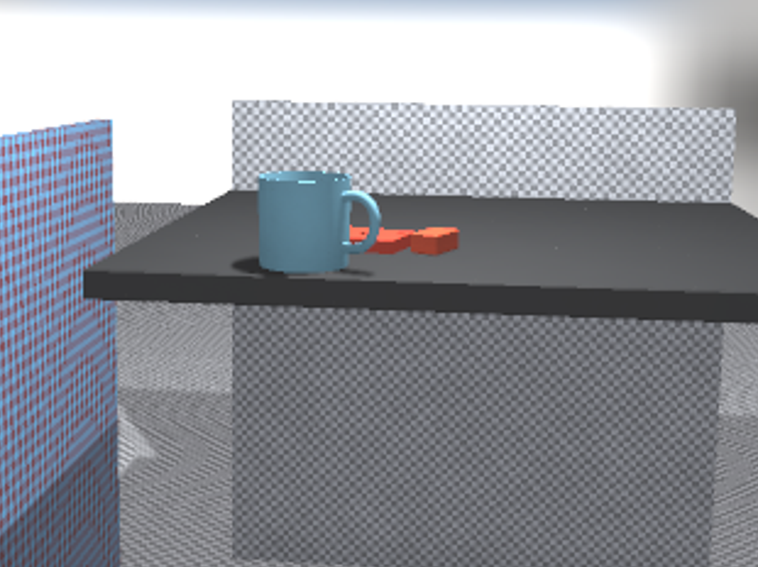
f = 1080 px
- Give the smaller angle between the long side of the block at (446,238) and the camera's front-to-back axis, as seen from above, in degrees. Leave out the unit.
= 31
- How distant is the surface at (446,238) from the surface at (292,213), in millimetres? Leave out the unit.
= 195
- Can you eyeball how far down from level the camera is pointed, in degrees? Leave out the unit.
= 12
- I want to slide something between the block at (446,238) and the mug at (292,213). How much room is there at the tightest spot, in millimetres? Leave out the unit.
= 82
